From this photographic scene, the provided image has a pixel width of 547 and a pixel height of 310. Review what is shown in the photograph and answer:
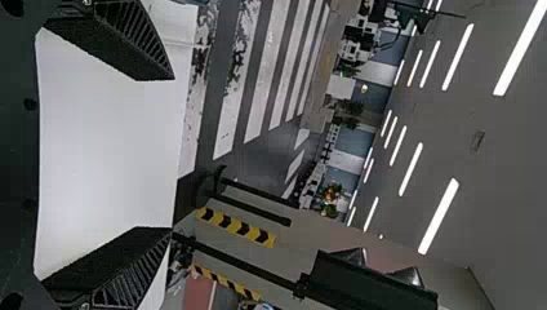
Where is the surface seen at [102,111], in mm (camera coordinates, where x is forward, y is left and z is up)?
(433, 266, 65)

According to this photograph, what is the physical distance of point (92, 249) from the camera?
0.501 meters

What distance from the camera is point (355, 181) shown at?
50.877ft

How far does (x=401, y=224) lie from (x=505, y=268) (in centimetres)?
322.6

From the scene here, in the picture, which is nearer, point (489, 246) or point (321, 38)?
point (489, 246)

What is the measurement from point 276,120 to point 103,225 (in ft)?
13.382

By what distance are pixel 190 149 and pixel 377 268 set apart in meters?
1.945

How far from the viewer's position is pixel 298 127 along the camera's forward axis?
666.2 centimetres

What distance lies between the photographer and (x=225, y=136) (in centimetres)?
277.9

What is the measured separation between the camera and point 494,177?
9.493 ft

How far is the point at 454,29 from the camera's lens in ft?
20.519

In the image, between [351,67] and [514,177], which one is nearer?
[514,177]

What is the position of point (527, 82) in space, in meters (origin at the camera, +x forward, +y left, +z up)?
(2.879, -2.628, 0.745)

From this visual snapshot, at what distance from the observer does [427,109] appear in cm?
642.2

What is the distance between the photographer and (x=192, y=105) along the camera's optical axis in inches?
80.57

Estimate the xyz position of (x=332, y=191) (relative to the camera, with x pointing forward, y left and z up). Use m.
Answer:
(11.075, -2.313, -1.507)

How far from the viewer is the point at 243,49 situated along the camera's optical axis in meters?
2.543

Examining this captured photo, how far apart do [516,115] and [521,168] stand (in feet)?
2.265

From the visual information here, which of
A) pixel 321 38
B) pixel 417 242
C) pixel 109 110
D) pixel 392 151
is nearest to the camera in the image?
pixel 109 110

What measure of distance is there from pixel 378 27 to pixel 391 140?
12.342 feet

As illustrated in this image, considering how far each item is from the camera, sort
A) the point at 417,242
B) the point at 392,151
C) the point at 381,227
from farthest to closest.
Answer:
the point at 392,151 → the point at 381,227 → the point at 417,242

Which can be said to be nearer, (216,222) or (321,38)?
(216,222)

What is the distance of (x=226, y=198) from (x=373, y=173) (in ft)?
31.715
